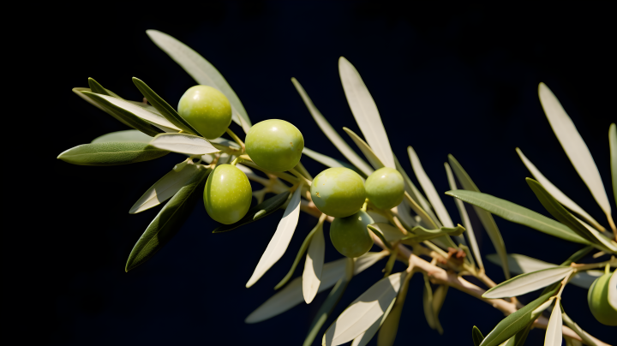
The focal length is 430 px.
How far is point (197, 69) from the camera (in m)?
0.19
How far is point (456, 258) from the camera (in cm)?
19.5
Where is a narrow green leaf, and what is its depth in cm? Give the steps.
Location: (518, 214)
Opposite edges: (447, 192), (590, 243)
Apparent size = √((590 − 447)² + (243 − 192)²) = 152 px
Real size ≈ 5.8 cm
Distance = focal length × real size ÷ apparent size = 430 × 5.8 ÷ 152 = 16.4 cm
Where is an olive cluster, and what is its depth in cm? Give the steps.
Location: (283, 158)
Opposite edges: (178, 111), (391, 207)
Apparent size = √((391 − 178)² + (207 − 111)²) = 234 px
Real size ≈ 8.0 cm
Distance = focal length × real size ÷ apparent size = 430 × 8.0 ÷ 234 = 14.7 cm
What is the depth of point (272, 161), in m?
0.14
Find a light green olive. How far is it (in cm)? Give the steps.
Location: (227, 194)
Opposite edges: (226, 223), (228, 164)
Apparent size = √((228 − 226)² + (223 − 164)²) = 59 px
Real size ≈ 2.0 cm
Distance = focal length × real size ÷ apparent size = 430 × 2.0 ÷ 59 = 14.6 cm
